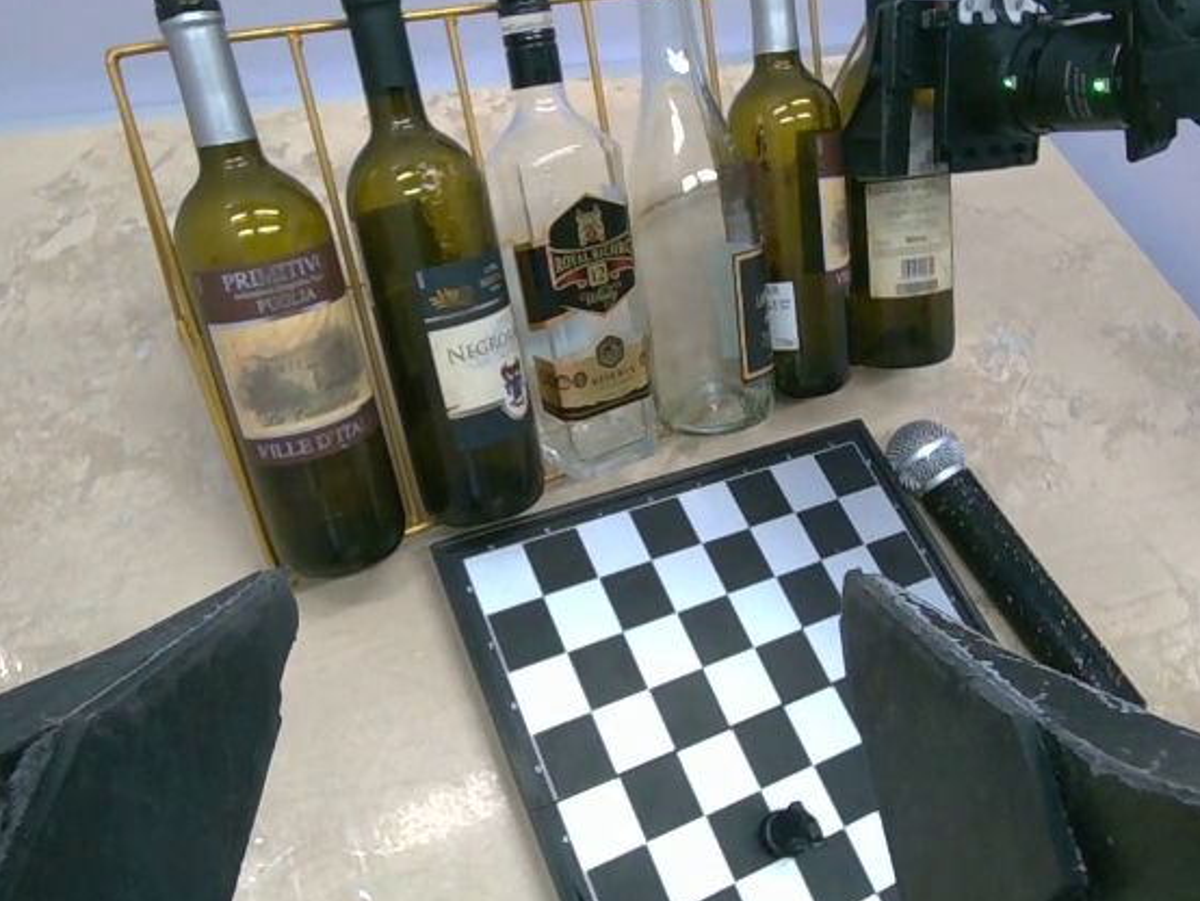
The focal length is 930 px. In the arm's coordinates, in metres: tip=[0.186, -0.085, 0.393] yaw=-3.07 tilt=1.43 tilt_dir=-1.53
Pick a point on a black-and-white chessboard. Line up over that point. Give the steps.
Black-and-white chessboard: pixel (644, 603)
Where the gripper would land: (426, 895)
Gap right in the image ≈ 0.107 m
Gap up in the image ≈ 0.157 m
Image right, in the arm's axes = (cos(yaw), sin(yaw)) = (cos(-3.07), sin(-3.07)) = (-0.997, -0.072)
Image up, in the arm's axes = (-sin(yaw), cos(yaw)) = (0.072, -0.997)
Move = gap right × image right + gap up × image up = 0.107 × (-0.997, -0.072) + 0.157 × (0.072, -0.997) = (-0.095, -0.164) m
Goal = tip + move = (0.186, -0.085) + (-0.095, -0.164) = (0.091, -0.249) m
Length of the move = √((-0.095)² + (-0.164)²) = 0.190 m
Lined up already (within 0.02 m)? 0.190 ≥ 0.02, so no
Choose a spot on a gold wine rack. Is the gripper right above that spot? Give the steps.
Gold wine rack: pixel (445, 14)
Where the gripper would land: (426, 895)
Gap right in the image ≈ -0.048 m, after correcting for the viewing angle (in raw pixels, the point is right of the landing spot)
Gap up in the image ≈ 0.392 m
Image right, in the arm's axes = (cos(yaw), sin(yaw)) = (cos(-3.07), sin(-3.07)) = (-0.997, -0.072)
Image up, in the arm's axes = (-sin(yaw), cos(yaw)) = (0.072, -0.997)
Move = gap right × image right + gap up × image up = -0.048 × (-0.997, -0.072) + 0.392 × (0.072, -0.997) = (0.076, -0.387) m
Goal = tip + move = (0.186, -0.085) + (0.076, -0.387) = (0.262, -0.472) m
Length of the move = √(0.076² + (-0.387)²) = 0.394 m
Lined up (within 0.02 m)? 0.394 ≥ 0.02, so no
